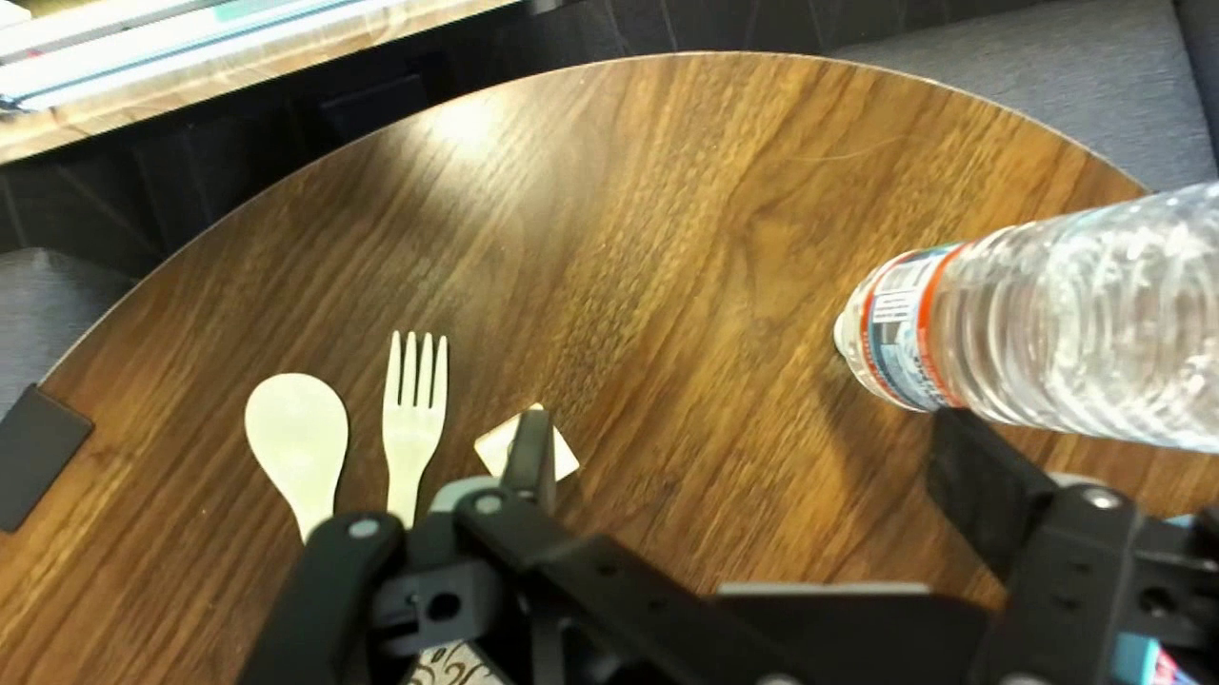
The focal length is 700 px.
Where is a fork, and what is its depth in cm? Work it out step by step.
Location: (416, 383)
Edge pixels: (381, 426), (441, 432)
Size in the image = sqrt((441 - 381)**2 + (432 - 426)**2) = 60 px
Real size ~ 2.4 cm
Depth = focal length * real size / size in the image = 700 * 2.4 / 60 = 28.0 cm
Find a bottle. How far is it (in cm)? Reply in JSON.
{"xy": [1043, 324], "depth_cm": 19.0}
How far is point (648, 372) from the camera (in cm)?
30.6
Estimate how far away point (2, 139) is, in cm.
47.5
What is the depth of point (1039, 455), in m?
0.340
